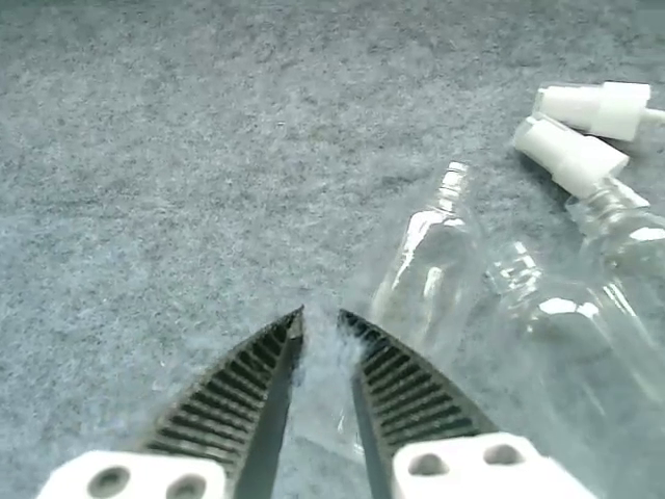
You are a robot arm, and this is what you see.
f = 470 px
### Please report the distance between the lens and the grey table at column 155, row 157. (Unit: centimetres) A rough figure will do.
22 centimetres.

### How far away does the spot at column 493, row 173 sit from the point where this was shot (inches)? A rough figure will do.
8 inches.

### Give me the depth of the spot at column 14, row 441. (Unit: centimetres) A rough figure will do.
18 centimetres.

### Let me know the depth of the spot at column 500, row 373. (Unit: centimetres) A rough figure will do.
17 centimetres.

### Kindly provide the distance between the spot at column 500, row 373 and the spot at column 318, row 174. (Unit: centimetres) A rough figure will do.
11 centimetres.

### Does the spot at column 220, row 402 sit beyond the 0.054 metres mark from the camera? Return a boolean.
True

